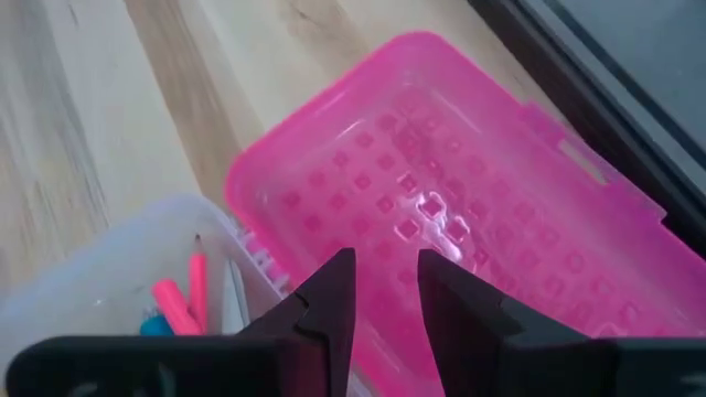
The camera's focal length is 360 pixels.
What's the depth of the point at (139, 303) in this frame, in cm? 16.1 cm.
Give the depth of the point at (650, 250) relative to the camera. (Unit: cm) 17.3 cm.
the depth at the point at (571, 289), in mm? 183 mm.
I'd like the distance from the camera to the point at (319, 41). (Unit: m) 0.239 m.
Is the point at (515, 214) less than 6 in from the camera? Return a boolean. False
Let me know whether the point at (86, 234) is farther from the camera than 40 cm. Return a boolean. False
